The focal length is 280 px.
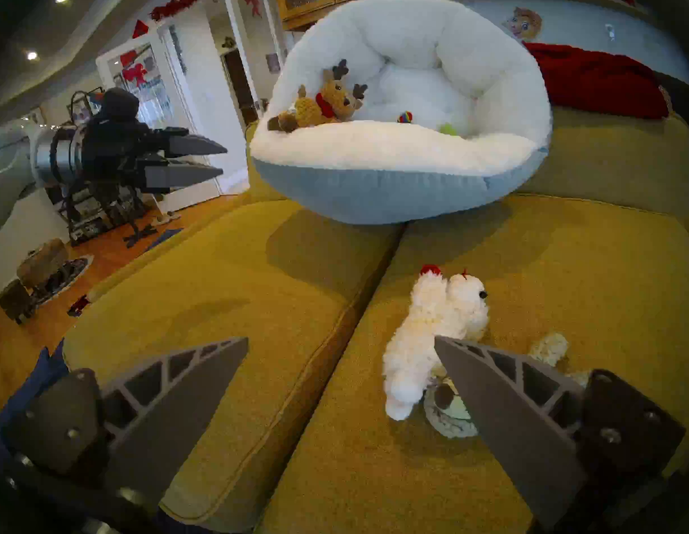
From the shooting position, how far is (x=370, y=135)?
0.37 metres

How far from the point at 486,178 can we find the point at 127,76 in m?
3.95

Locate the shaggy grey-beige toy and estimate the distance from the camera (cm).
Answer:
(450, 411), 19.6 cm

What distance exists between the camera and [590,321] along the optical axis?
26.3 cm

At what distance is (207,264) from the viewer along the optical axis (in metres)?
0.53

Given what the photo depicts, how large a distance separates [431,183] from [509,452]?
0.32 metres

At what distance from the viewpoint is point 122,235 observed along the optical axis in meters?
3.07

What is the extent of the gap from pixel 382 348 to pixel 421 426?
3.77 inches

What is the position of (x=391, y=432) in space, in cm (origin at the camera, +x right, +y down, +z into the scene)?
(4.2, 14.9, 23.5)

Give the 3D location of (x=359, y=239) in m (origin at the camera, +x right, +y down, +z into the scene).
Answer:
(0.028, -0.052, 0.515)

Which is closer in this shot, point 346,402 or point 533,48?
point 346,402

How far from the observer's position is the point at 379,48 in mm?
462

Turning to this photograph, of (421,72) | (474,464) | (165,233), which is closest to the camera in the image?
(474,464)

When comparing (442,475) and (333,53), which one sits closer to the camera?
(442,475)

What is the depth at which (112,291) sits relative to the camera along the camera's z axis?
532 millimetres

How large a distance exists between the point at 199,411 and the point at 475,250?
16.11 inches

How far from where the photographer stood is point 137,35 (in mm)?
2311

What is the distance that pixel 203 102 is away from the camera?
9.746ft
